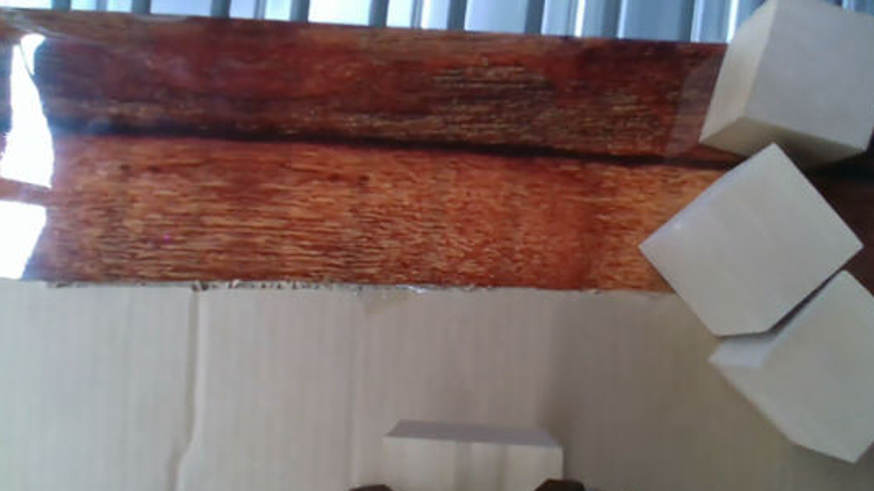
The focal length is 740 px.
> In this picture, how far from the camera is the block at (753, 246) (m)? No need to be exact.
0.32
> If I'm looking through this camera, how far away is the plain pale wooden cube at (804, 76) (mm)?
322
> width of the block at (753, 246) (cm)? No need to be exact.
8
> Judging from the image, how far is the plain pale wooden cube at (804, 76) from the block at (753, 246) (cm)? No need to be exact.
8
